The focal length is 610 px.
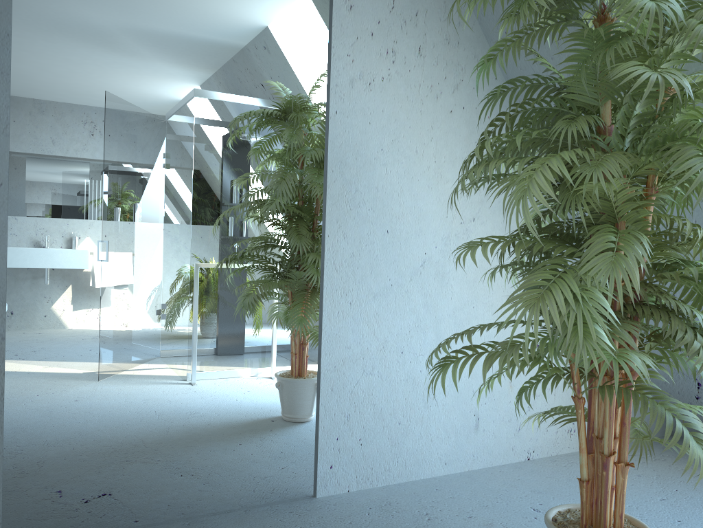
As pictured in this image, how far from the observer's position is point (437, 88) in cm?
264

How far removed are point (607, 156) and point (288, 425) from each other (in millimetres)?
1569

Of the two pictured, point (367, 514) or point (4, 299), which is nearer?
point (4, 299)

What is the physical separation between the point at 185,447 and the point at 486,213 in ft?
5.33

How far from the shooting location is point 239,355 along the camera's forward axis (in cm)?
229

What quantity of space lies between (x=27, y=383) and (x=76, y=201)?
607mm

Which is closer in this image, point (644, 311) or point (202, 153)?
point (644, 311)

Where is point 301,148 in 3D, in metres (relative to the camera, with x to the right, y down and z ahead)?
(-0.19, -0.45, 2.37)

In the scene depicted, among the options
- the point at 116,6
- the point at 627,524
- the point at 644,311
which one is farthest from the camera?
the point at 116,6

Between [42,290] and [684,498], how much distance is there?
2636 mm

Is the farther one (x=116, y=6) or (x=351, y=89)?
(x=351, y=89)

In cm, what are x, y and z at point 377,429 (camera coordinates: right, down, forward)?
(11, 70, 256)

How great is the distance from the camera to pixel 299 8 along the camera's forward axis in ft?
7.70

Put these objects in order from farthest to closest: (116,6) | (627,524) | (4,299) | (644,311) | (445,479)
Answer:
(445,479) → (116,6) → (4,299) → (627,524) → (644,311)

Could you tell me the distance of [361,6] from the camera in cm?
245

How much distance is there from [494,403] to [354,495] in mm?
814

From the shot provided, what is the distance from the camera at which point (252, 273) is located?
2298mm

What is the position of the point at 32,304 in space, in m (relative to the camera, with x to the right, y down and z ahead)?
(-1.02, 0.13, 1.96)

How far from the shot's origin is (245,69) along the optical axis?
2253mm

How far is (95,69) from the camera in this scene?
2015 mm

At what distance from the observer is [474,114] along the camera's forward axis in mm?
2742

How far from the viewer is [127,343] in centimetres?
210

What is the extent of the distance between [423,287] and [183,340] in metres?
1.04
